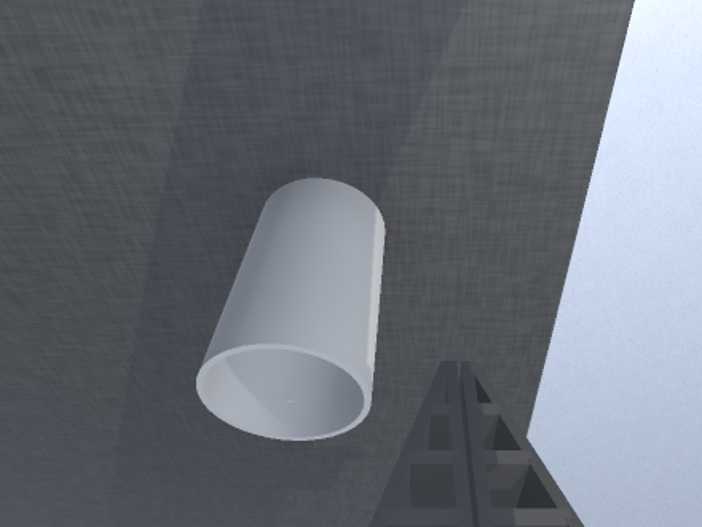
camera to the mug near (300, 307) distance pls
The distance from the camera to the mug near (300, 307) is 215 millimetres.
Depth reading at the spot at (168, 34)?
The camera is separated from the spot at (168, 34) by 236 millimetres.
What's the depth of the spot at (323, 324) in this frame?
Looking through the camera, the spot at (323, 324) is about 212 millimetres away.
